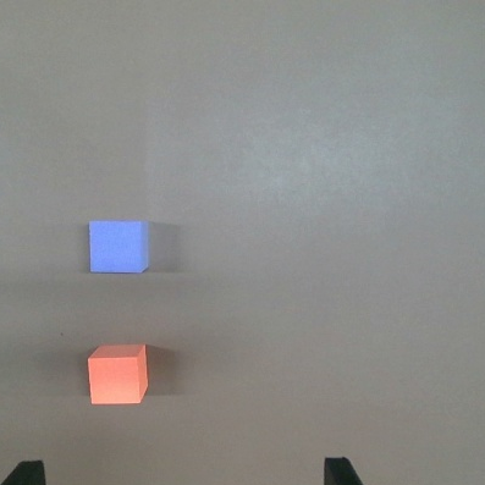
**Question:** If a conveyor moved the blue block at x=117, y=241 sideways until it reached the gripper, would it carry the blue block at x=117, y=241 right or left in the camera image?
**Answer:** right

**Question:** To group a napkin with the orange block at x=117, y=365, which side of the photo, right or left, should it be placed on?
**Answer:** left

